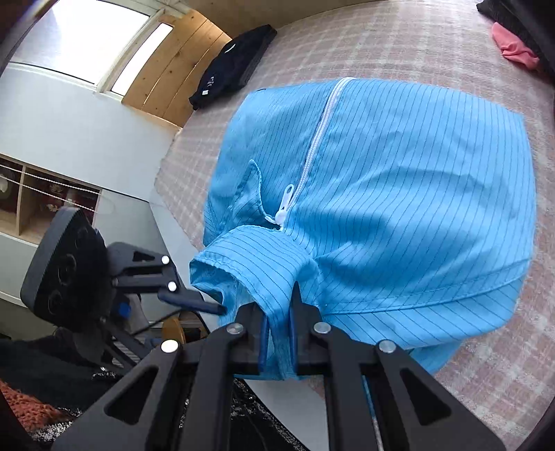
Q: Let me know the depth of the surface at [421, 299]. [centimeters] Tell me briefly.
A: Somewhere near 10.1 centimeters.
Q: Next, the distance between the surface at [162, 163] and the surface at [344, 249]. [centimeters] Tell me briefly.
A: Best guess: 83.2 centimeters.
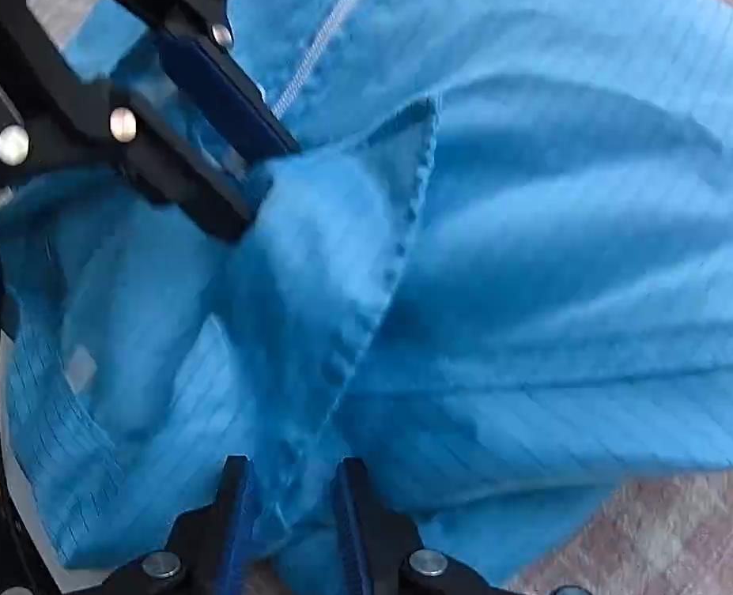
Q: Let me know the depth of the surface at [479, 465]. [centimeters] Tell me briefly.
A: Somewhere near 10.2 centimeters.
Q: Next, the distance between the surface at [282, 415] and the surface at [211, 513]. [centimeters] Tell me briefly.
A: Best guess: 3.2 centimeters.
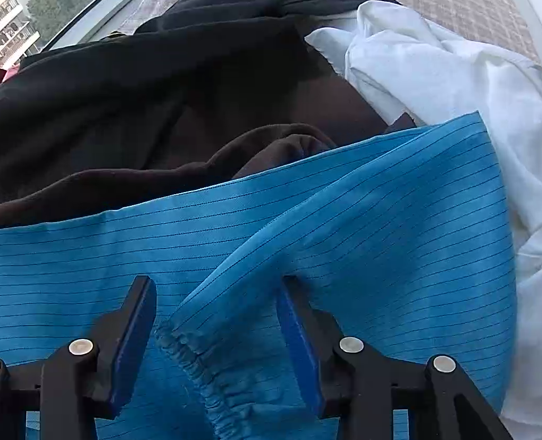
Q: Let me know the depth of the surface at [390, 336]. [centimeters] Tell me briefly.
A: Somewhere near 12.9 centimeters.
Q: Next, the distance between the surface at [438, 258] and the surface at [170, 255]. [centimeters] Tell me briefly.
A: Best guess: 11.0 centimeters.
